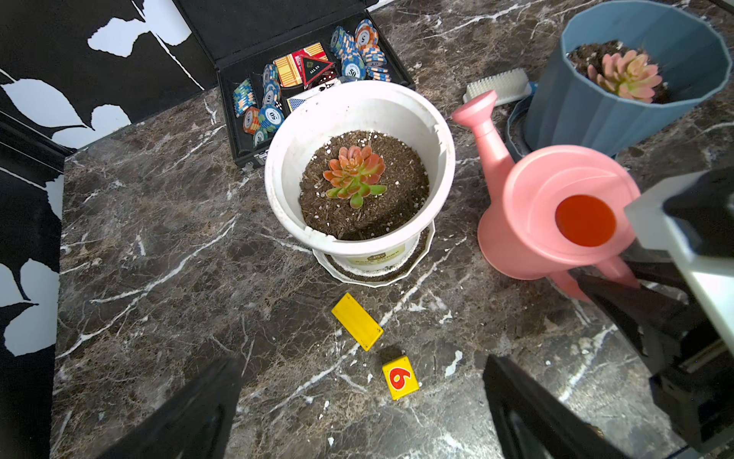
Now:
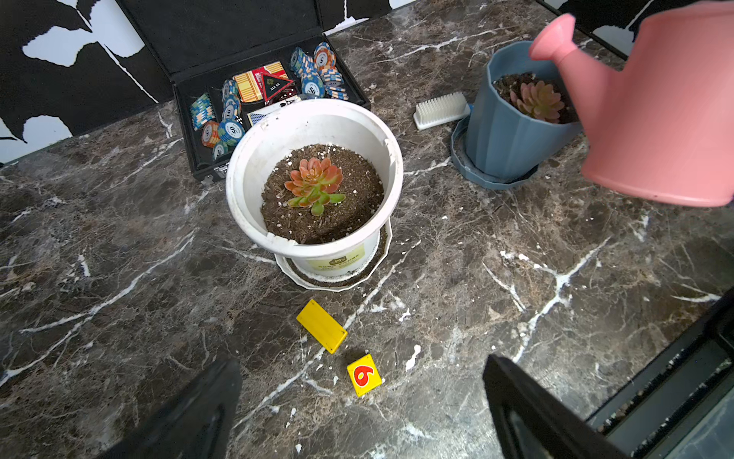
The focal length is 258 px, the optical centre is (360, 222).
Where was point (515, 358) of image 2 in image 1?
[574, 377]
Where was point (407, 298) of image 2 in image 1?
[449, 299]
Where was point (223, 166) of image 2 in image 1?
[263, 153]
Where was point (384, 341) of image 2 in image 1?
[421, 343]
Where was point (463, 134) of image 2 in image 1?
[522, 117]
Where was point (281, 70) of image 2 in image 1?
[321, 52]
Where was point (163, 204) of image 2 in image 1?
[208, 190]
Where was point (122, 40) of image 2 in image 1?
[172, 28]
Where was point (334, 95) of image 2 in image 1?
[375, 77]
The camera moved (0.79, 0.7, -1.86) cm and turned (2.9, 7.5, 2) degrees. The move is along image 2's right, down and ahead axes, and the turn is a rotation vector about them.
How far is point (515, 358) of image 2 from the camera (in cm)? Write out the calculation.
Same point in image 1: (574, 377)
Lens distortion: small, but non-square pixels can throw off triangulation
Estimated depth ≈ 29.9 cm
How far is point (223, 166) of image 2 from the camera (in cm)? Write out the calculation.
Same point in image 1: (263, 153)
Lens distortion: small
Corrected for the turn = (263, 153) rotated by (-2.9, -7.5, -2) degrees = (221, 167)
Parallax in x = 221 − 223 = -2 px, too small to triangulate
Estimated depth ≈ 38.3 cm
